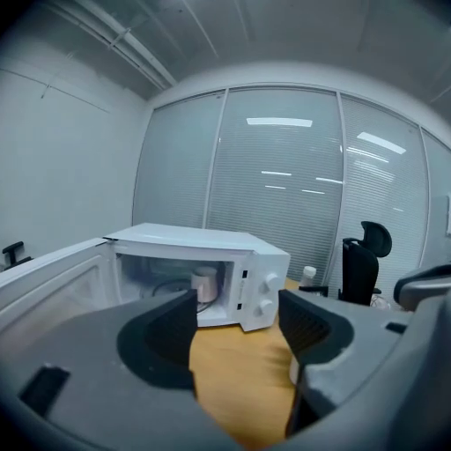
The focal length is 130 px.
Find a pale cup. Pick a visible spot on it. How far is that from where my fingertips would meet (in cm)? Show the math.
Where the fingertips would meet: pixel (252, 286), depth ~ 11.0 cm
Pale cup: pixel (205, 284), depth ~ 35.4 cm
Forward = object depth - fingertip depth = 35.4 - 11.0 = 24.4 cm
Right of the fingertips ~ -11.5 cm
Down from the fingertips ~ 11.6 cm
Total distance = sqrt(forward**2 + right**2 + down**2) = sqrt(24.4**2 + (-11.5)**2 + 11.6**2) = 29.4 cm
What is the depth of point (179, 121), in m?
1.186
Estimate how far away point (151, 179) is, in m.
1.283
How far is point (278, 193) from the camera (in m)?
1.000
